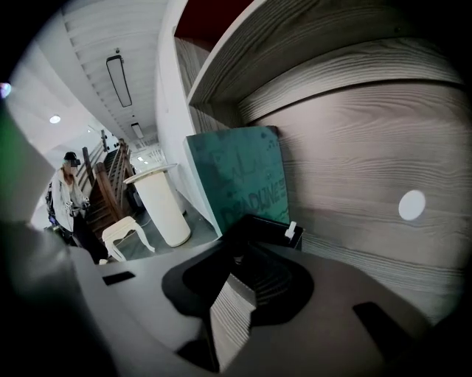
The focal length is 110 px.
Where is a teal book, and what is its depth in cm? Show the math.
Location: (240, 173)
Opposite edges: (228, 128), (244, 215)
Apparent span = sqrt((244 - 228)^2 + (215 - 128)^2) = 88 px
True span: about 13.0 cm
Distance from the camera = focal length * true span / apparent span = 110 * 13.0 / 88 = 16.2 cm
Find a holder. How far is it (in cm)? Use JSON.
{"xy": [269, 225], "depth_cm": 14.5}
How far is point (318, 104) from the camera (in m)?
0.121
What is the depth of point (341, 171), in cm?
13.5
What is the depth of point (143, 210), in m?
2.633
